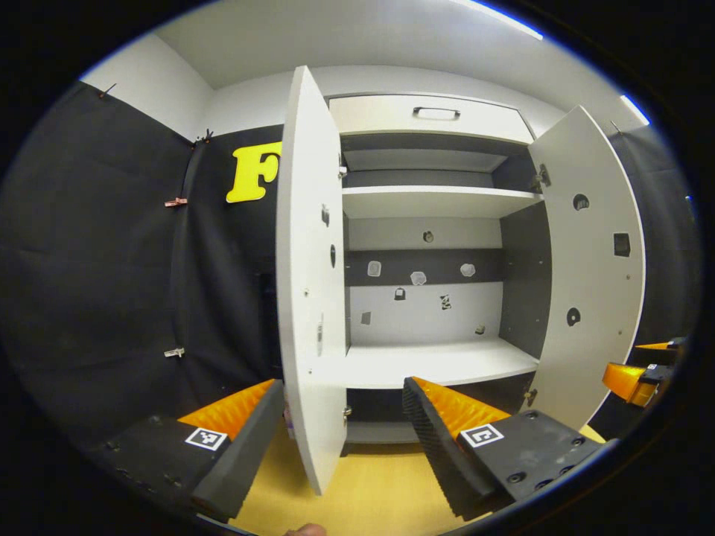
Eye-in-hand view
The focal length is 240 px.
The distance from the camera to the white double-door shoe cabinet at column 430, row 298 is 73 cm.
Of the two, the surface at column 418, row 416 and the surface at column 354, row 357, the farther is the surface at column 354, row 357.
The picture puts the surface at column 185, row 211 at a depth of 78 cm.
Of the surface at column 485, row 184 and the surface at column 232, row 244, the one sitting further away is the surface at column 232, row 244.
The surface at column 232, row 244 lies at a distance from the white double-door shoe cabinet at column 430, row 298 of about 74 cm.
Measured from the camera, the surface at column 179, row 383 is 70 cm away.
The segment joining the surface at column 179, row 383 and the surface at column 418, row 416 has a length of 109 cm.
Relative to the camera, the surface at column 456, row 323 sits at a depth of 72 cm.
